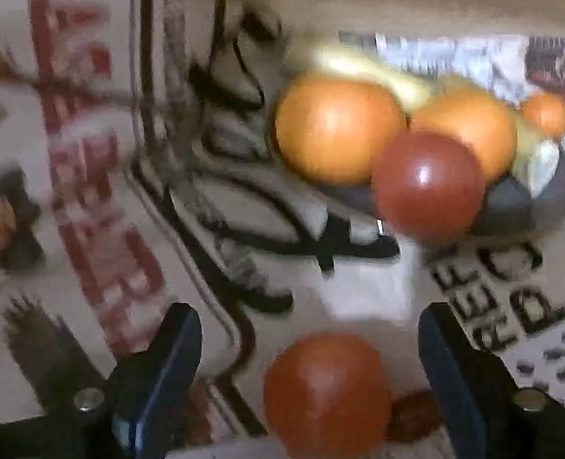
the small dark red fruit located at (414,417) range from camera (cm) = 15.4
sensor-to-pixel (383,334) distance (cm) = 18.6
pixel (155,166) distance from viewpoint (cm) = 25.0
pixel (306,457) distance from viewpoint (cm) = 14.8
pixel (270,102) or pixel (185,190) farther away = pixel (270,102)
